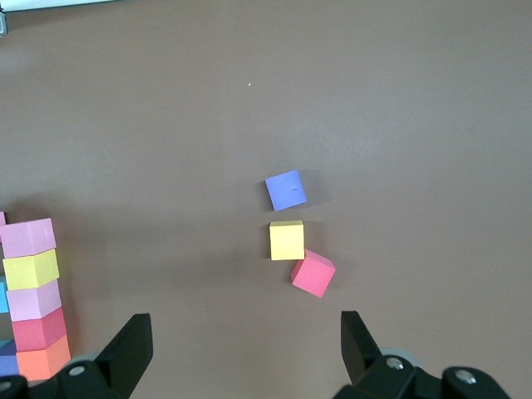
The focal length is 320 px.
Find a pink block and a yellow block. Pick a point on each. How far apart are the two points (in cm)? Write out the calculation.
Pink block: at (312, 273), depth: about 58.4 cm
Yellow block: at (287, 237), depth: about 57.6 cm
Gap across the image: about 8.2 cm
Depth gap = 58.4 - 57.6 = 0.8 cm
Straight-line distance = sqrt(gap across the image^2 + depth gap^2) = sqrt(8.2^2 + 0.8^2) = 8.2 cm
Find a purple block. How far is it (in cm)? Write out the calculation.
Position in the image: (30, 303)
Opposite edges: (31, 288), (38, 317)
Apparent span = sqrt((38 - 31)^2 + (317 - 288)^2) = 30 px
Real span: about 5.8 cm
Distance from the camera = focal length * real span / apparent span = 320 * 5.8 / 30 = 61.9 cm
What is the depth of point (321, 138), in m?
0.612
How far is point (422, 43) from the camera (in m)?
0.586
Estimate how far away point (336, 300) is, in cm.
63.9
